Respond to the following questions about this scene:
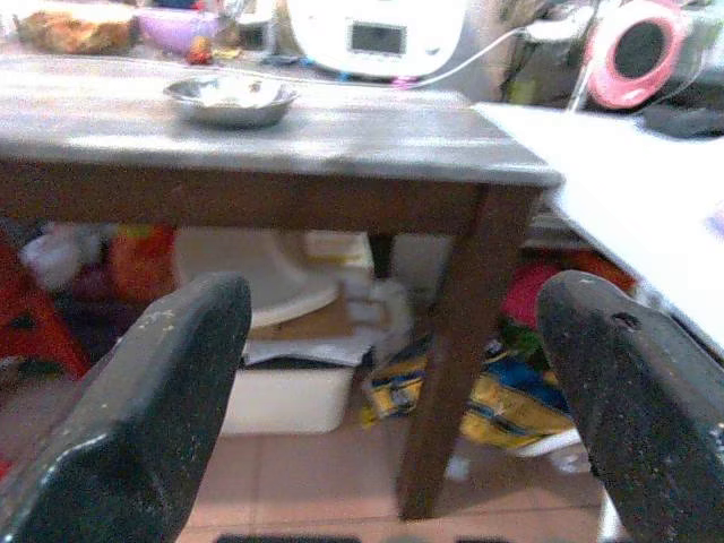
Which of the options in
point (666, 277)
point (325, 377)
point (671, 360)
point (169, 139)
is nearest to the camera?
point (671, 360)

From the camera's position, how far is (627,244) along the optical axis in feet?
1.227

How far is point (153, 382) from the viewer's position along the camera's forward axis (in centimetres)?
6.1

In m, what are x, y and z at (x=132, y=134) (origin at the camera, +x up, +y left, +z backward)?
(0.126, 0.213, -0.418)

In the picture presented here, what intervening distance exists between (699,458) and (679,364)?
1.2cm

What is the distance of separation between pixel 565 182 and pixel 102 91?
536 mm

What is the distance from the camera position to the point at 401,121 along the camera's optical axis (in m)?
0.553

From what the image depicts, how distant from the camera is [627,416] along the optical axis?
0.228 feet

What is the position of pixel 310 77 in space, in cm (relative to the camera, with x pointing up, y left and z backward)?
(32.0, 9.1, -75.3)

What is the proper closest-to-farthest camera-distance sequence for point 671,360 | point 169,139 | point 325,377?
1. point 671,360
2. point 169,139
3. point 325,377

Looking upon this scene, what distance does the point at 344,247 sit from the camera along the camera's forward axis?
40.64 inches

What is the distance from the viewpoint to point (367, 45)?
747 millimetres

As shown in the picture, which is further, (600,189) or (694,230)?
(600,189)

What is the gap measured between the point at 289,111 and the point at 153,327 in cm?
51.0

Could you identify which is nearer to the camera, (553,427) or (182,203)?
(182,203)

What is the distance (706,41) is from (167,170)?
853mm

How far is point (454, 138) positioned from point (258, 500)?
2.443 feet

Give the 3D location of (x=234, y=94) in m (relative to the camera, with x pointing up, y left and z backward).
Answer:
(0.203, 0.150, -0.524)

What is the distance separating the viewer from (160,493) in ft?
0.211

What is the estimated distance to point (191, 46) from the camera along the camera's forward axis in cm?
76.4

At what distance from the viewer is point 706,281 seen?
0.302m

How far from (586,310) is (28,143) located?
45.2cm

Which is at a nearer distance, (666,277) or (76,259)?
(666,277)
